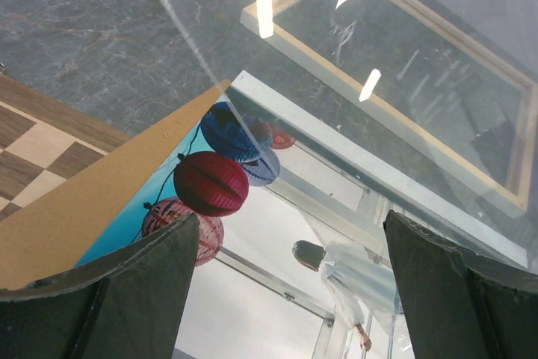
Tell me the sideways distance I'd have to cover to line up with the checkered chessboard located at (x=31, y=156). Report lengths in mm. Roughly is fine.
190 millimeters to the left

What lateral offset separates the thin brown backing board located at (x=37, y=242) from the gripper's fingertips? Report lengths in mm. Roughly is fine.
164 millimeters to the left

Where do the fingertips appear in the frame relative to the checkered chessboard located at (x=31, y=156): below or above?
below

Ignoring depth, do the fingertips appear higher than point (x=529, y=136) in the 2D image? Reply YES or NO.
NO

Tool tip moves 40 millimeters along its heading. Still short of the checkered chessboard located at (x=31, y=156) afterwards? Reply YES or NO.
YES

